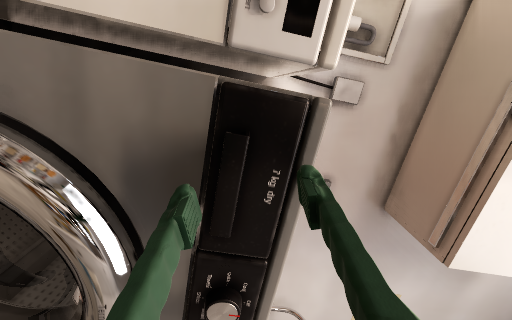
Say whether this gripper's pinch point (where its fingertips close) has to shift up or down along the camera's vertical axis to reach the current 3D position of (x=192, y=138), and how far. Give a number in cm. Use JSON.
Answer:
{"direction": "up", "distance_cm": 5.0}

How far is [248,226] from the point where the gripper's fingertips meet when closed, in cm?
12.4

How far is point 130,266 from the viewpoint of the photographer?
274mm

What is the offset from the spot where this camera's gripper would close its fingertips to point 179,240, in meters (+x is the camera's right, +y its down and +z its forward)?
(-0.041, 0.022, -0.036)

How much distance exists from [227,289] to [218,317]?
0.120 ft

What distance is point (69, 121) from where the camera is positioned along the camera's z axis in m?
0.240

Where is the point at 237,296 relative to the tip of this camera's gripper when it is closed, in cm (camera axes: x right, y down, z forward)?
(-1.9, 15.9, 13.6)

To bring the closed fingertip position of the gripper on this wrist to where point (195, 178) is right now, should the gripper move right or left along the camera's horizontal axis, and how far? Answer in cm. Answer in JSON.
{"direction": "left", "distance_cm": 6.5}

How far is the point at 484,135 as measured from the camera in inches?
24.19

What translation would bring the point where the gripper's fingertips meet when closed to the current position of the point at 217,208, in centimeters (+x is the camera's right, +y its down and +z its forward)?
(-3.6, 2.6, 7.1)

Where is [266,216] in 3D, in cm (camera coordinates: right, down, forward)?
(1.3, 7.0, 28.1)

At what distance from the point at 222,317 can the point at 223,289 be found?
0.116ft

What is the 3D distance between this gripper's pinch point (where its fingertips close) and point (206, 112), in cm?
11.3

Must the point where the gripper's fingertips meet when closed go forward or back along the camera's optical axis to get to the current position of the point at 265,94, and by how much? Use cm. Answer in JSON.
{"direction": "forward", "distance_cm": 6.0}

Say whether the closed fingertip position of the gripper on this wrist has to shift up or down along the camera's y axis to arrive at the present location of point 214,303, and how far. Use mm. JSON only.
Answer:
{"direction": "down", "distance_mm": 161}

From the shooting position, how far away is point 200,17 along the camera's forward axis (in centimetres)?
23.1

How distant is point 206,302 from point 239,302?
4.4 cm

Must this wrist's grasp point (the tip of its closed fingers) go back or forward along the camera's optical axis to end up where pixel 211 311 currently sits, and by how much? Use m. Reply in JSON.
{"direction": "forward", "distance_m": 0.126}

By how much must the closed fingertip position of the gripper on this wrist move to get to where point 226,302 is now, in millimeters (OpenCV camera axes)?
(-33, 160, 123)

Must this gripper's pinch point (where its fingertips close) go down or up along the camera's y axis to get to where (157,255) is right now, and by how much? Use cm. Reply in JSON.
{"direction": "down", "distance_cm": 1.9}
